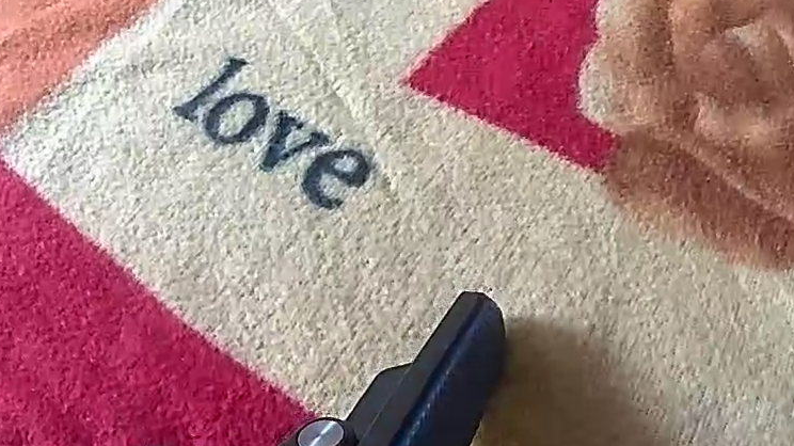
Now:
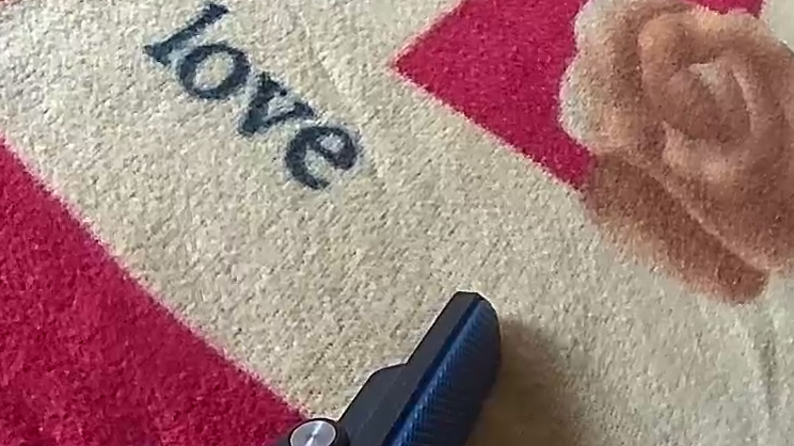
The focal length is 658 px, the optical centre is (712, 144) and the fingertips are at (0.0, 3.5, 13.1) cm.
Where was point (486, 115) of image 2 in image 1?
[500, 114]
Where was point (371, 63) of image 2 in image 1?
[384, 84]
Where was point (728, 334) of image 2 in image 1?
[771, 304]
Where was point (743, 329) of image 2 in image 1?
[789, 296]
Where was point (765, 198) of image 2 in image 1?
out of view
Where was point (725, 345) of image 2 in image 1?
[767, 315]
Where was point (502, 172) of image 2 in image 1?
[517, 166]
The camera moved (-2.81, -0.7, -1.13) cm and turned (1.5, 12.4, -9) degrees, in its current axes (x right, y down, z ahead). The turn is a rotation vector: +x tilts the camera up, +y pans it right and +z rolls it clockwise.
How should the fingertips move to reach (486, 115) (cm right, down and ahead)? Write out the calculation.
In image 1: (500, 114)
Lens distortion: small
Without the rotation = (500, 114) rotated by (-1.5, -12.4, 9) degrees = (336, 81)
Shift in x = 336 - 486 = -150 px
Pixels from centre = 336 - 712 = -376 px
Depth = (focal length * move right - pixels from centre * move ahead) / shift = (658 * (-2.81) - (-376) * (-1.13)) / (-150) = (-1848.98 - 424.88) / (-150) = -2273.86 / (-150) = 15.2 cm
Right of the camera ~ -5.5 cm
Down from the camera ~ -0.7 cm
From the fingertips = (right, down, depth) - fingertips = (-5.5, -0.7, 15.2) - (0.0, 3.5, 13.1) = (-5.5, -4.2, 2.1) cm
If I closed now, would that point be between the fingertips? no
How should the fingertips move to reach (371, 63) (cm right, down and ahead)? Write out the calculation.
In image 1: (384, 84)
Lens distortion: large, but it has little effect on this depth
Without the rotation = (384, 84) rotated by (-1.5, -12.4, 9) degrees = (198, 24)
Shift in x = 198 - 371 = -173 px
Pixels from centre = 198 - 712 = -514 px
Depth = (focal length * move right - pixels from centre * move ahead) / shift = (658 * (-2.81) - (-514) * (-1.13)) / (-173) = (-1848.98 - 580.82) / (-173) = -2429.8 / (-173) = 14.0 cm
Right of the camera ~ -8.1 cm
Down from the camera ~ -1.9 cm
From the fingertips = (right, down, depth) - fingertips = (-8.1, -1.9, 14.0) - (0.0, 3.5, 13.1) = (-8.1, -5.4, 0.9) cm
If I closed now, would that point be between the fingertips? no
